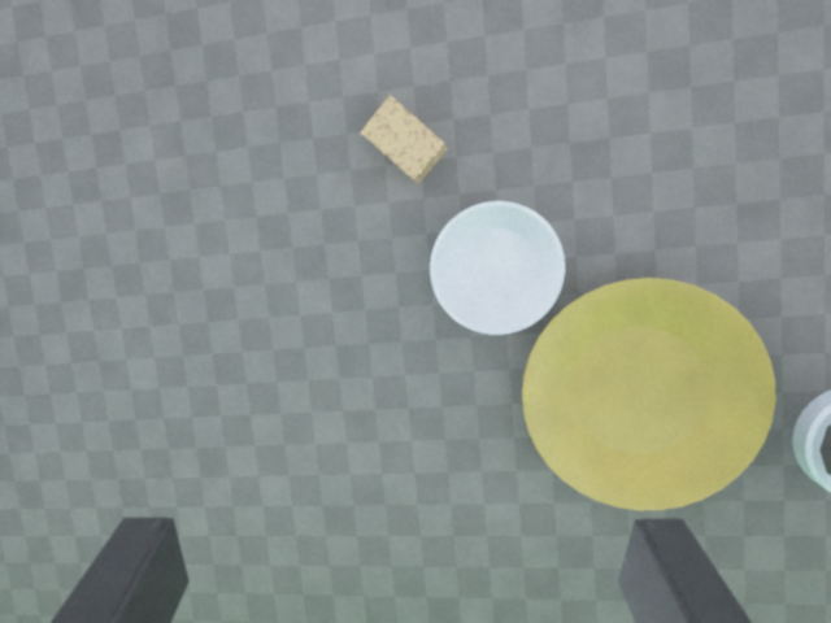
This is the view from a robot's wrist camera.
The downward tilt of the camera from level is 79 degrees.
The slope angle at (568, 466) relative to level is 27 degrees.
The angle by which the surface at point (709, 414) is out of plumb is 69 degrees.
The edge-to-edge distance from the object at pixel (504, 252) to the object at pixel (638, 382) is 0.011 m.
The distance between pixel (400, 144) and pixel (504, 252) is 0.122 m.
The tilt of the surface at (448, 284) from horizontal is 50 degrees.
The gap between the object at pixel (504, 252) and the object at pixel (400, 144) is 0.045 m.
